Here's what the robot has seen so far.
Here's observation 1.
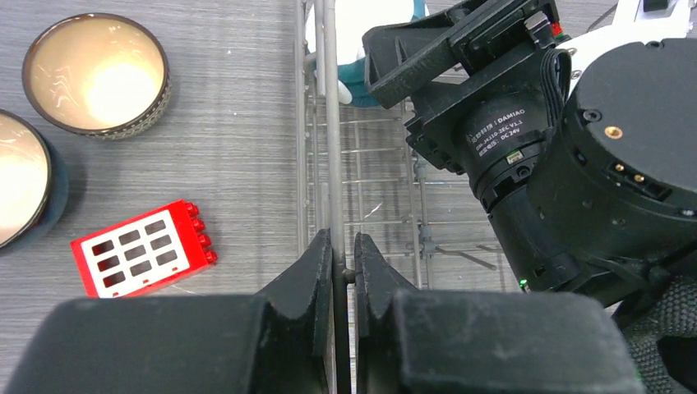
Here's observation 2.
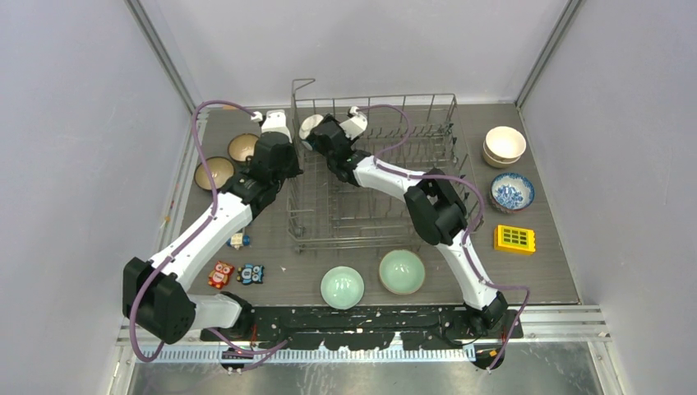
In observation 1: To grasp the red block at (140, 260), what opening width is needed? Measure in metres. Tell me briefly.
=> The red block at (140, 260): about 0.062 m.
